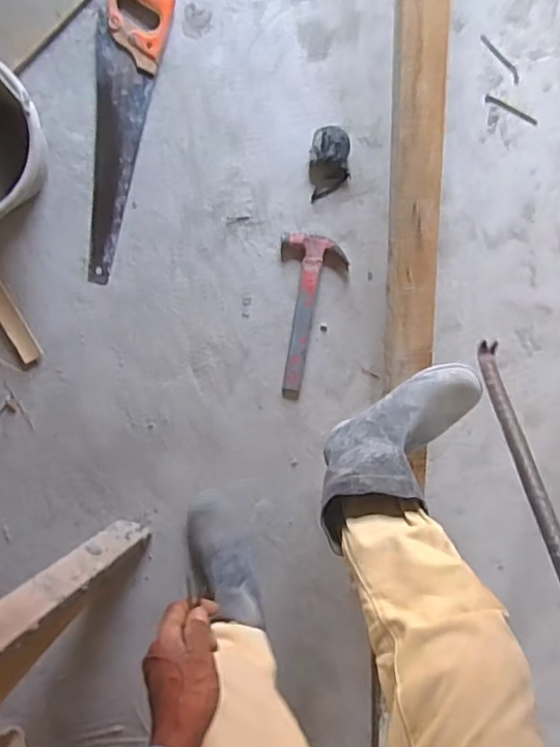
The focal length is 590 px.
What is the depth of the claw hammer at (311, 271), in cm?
106.0
